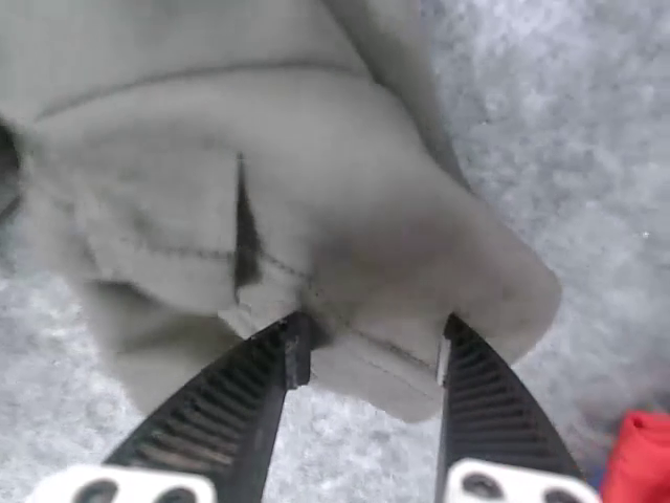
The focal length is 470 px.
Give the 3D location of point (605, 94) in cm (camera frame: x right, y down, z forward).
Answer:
(6.3, -3.8, 11.4)

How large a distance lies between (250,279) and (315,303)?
19mm

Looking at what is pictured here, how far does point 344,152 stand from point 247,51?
0.097 feet

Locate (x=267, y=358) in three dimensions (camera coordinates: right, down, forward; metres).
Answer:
(-0.018, 0.025, 0.110)

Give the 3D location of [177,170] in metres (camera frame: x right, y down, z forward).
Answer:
(-0.039, -0.019, 0.110)

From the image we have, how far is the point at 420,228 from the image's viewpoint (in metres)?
0.117

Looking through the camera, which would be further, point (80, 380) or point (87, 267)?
point (80, 380)

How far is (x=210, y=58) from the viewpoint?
10.2 centimetres

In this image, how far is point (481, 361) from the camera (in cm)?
10.9

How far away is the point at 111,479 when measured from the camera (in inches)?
2.78

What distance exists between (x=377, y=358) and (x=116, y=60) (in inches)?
4.04

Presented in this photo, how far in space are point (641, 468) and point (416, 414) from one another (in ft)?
0.215

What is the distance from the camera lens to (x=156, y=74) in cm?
10.3

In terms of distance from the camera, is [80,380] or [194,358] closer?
[194,358]

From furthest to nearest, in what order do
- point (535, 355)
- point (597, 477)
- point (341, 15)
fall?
1. point (597, 477)
2. point (535, 355)
3. point (341, 15)

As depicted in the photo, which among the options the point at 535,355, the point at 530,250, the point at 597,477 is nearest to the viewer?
the point at 530,250

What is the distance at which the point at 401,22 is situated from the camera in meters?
0.102

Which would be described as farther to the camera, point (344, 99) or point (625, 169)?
point (625, 169)

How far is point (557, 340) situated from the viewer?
0.150 metres

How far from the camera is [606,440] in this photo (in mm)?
172

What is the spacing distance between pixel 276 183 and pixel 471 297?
0.197 feet

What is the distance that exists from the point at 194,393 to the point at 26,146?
73 millimetres

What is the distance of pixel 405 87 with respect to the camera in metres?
0.107
